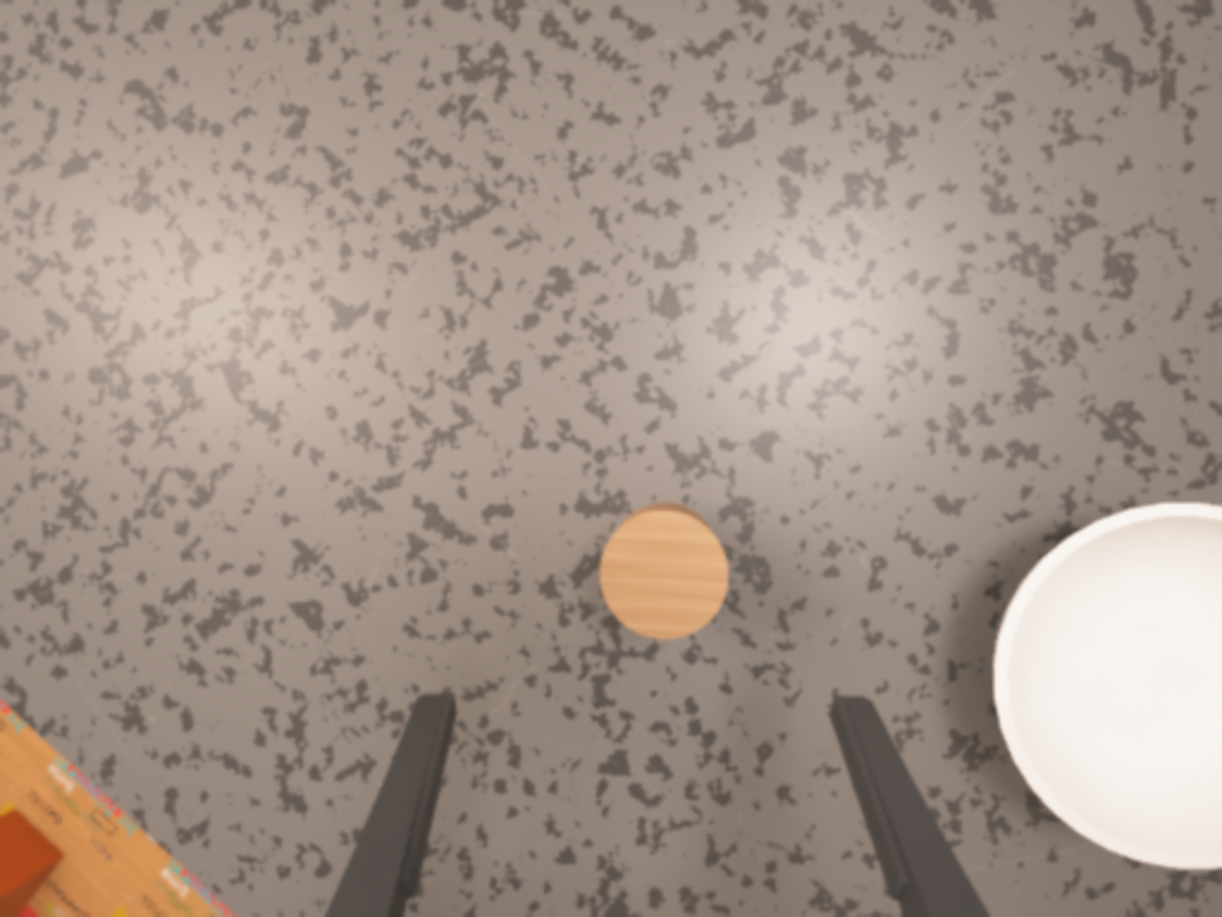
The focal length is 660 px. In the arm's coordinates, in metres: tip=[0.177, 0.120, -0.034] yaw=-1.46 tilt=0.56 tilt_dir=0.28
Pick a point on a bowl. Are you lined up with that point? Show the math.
Bowl: pixel (1122, 684)
Going straight down, the gripper lands at: (652, 633)
Error right in the image ~ 0.130 m
Error up in the image ~ -0.008 m
Image right, in the arm's axes = (cos(yaw), sin(yaw)) = (cos(-1.46), sin(-1.46)) = (0.111, -0.994)
Image up, in the arm's axes = (-sin(yaw), cos(yaw)) = (0.994, 0.111)
Move = error right * image right + error up * image up = 0.130 * (0.111, -0.994) + (-0.008) * (0.994, 0.111) = (0.006, -0.130) m
New position = tip + move = (0.177, 0.120) + (0.006, -0.130) = (0.183, -0.010) m
Length of the move = sqrt(0.006**2 + (-0.130)**2) = 0.130 m
Lined up (within 0.02 m)? 0.130 >= 0.02, so no
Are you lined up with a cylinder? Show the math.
Cylinder: pixel (664, 571)
Going straight down, the gripper lands at: (652, 633)
Error right in the image ~ 0.004 m
Error up in the image ~ 0.024 m
Image right, in the arm's axes = (cos(yaw), sin(yaw)) = (cos(-1.46), sin(-1.46)) = (0.111, -0.994)
Image up, in the arm's axes = (-sin(yaw), cos(yaw)) = (0.994, 0.111)
Move = error right * image right + error up * image up = 0.004 * (0.111, -0.994) + 0.024 * (0.994, 0.111) = (0.024, -0.001) m
New position = tip + move = (0.177, 0.120) + (0.024, -0.001) = (0.201, 0.119) m
Length of the move = sqrt(0.024**2 + (-0.001)**2) = 0.024 m
Lined up (within 0.02 m)? 0.024 >= 0.02, so no
